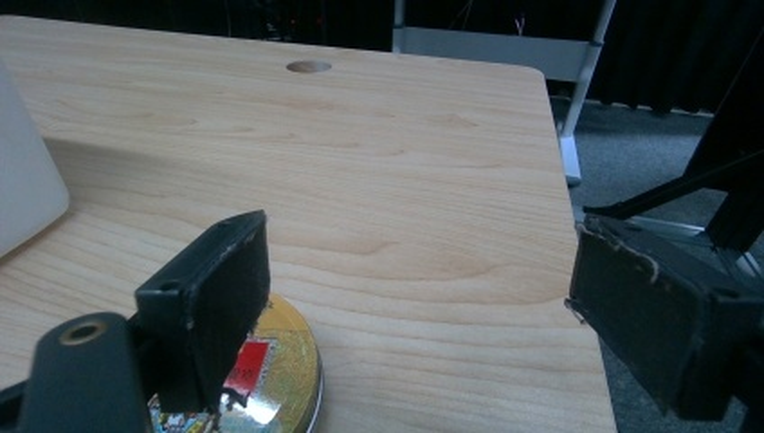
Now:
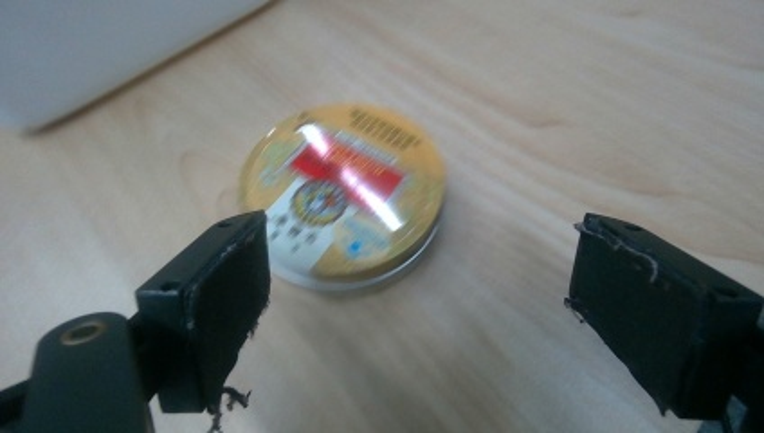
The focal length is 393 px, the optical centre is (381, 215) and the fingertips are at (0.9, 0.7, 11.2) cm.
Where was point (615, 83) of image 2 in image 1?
[414, 201]
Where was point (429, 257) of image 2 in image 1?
[326, 416]
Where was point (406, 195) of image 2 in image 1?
[278, 363]
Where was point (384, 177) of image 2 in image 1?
[247, 354]
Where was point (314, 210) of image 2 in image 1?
[173, 427]
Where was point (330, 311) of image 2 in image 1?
out of view
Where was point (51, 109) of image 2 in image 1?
out of view
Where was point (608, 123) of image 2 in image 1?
[423, 231]
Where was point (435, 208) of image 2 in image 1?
[313, 361]
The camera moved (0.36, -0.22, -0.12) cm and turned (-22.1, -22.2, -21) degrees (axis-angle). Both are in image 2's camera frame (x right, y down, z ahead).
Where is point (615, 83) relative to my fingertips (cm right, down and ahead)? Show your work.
Match in image 1: (414, 201)
Lens distortion: small, but the parallax is too slight for a reliable depth
Depth by eye ≈ 18.8 cm
Right of the camera = (x - centre x) · depth / focal length = (615 - 381) · 18.8 / 393 = 11.2 cm
Down from the camera = (y - centre y) · depth / focal length = (83 - 215) · 18.8 / 393 = -6.3 cm
Offset = (right, down, depth) - fingertips = (11.2, -6.3, 18.8) - (0.9, 0.7, 11.2) = (10.3, -7.0, 7.6) cm
Between the fingers? no
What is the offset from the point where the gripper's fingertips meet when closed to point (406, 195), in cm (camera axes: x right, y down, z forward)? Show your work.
Match in image 1: (278, 363)
Lens distortion: small
Corrected for the turn = (278, 363) rotated by (22.1, 22.2, 21) degrees = (417, 189)
Disparity in x = 417 - 406 = 11 px
Pixels from centre = 417 - 381 = 36 px
Depth = (focal length · move right - pixels from centre · move ahead) / disparity = (393 · 0.36 - 36 · (-0.12)) / 11 = (141.48 - (-4.32)) / 11 = 145.8 / 11 = 13.3 cm
Right of the camera = (x - centre x) · depth / focal length = (406 - 381) · 13.3 / 393 = 0.8 cm
Down from the camera = (y - centre y) · depth / focal length = (195 - 215) · 13.3 / 393 = -0.7 cm
Offset = (right, down, depth) - fingertips = (0.8, -0.7, 13.3) - (0.9, 0.7, 11.2) = (-0.1, -1.4, 2.1) cm
Between the fingers? no
